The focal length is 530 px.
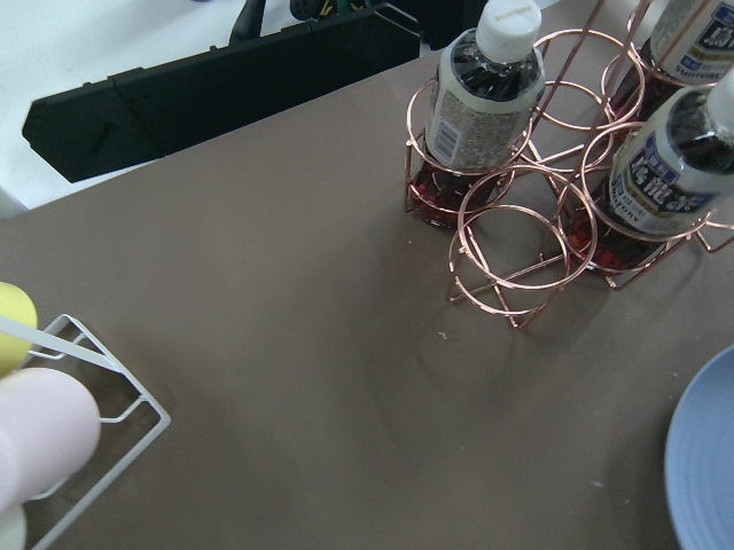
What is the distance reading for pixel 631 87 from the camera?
1.378 feet

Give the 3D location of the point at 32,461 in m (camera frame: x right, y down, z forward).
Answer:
(-0.172, 0.094, 0.273)

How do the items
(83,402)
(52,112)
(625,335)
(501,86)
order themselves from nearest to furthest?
1. (501,86)
2. (83,402)
3. (625,335)
4. (52,112)

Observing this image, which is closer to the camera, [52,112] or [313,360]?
[313,360]

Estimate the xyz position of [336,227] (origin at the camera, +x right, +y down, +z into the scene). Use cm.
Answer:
(-2.7, -4.5, 47.1)

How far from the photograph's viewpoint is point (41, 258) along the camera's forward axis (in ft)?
1.552

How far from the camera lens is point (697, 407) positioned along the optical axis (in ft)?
1.298

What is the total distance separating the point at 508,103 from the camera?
29.7cm

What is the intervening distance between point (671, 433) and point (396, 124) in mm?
343

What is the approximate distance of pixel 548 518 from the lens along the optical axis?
38.7 cm

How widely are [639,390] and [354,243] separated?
257 mm

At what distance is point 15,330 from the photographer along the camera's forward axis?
0.316 metres

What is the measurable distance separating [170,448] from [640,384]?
370 millimetres

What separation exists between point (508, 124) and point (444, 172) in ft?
0.236

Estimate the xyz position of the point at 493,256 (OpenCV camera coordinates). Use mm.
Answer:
(108, -19, 456)

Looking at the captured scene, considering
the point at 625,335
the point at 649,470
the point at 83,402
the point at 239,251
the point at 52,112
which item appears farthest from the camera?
the point at 52,112

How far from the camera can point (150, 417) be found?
0.422 m

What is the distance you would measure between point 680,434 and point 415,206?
0.872 ft

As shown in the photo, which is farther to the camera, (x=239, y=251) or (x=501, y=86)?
(x=239, y=251)

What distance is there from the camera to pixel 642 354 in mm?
424

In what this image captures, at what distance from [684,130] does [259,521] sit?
0.373 m

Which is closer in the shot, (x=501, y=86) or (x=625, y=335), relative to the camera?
(x=501, y=86)

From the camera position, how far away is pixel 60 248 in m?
0.475
